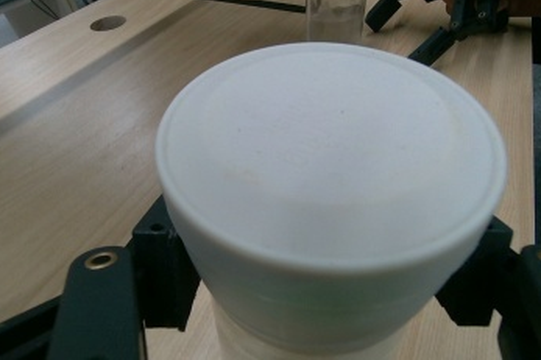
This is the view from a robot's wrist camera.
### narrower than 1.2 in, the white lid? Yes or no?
no

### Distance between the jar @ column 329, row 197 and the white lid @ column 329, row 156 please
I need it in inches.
approximately 0.4 in

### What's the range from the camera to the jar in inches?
approximately 2.3 in

